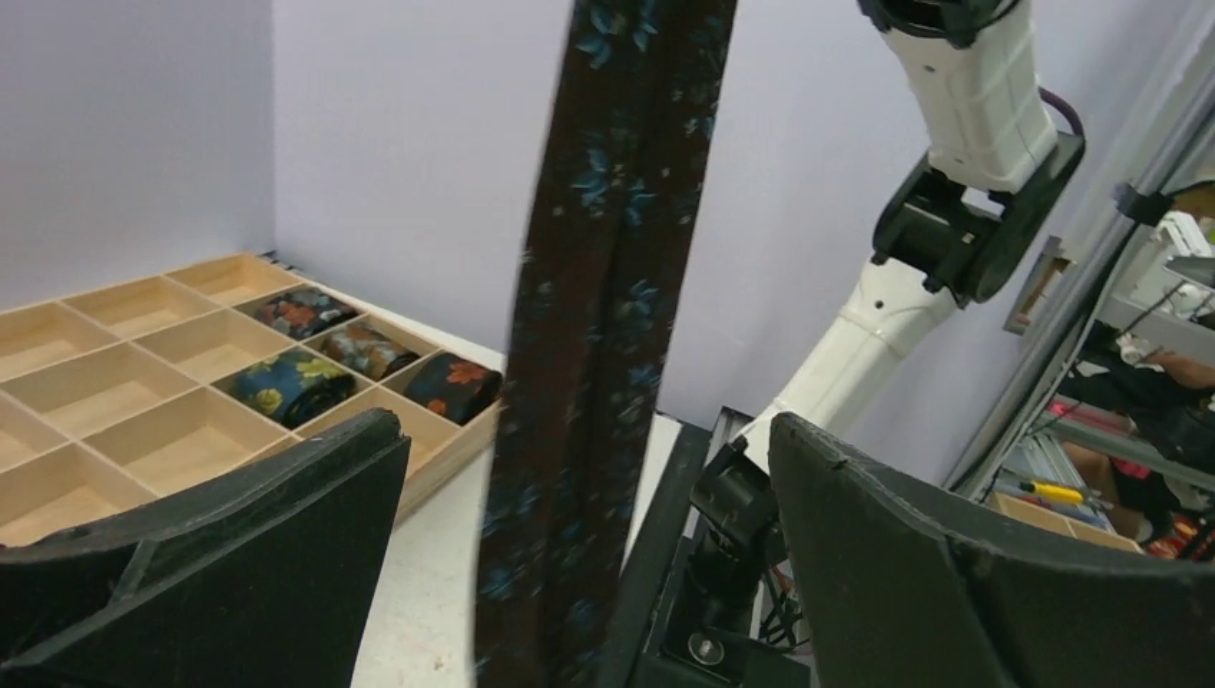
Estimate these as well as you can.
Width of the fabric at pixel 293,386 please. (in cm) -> about 8.2 cm
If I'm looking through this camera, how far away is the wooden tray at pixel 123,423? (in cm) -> about 51.8 cm
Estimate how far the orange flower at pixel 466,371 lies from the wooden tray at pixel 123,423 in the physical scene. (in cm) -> about 30.1 cm
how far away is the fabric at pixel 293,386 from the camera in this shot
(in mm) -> about 579 mm
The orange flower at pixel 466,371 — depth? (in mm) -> about 669 mm
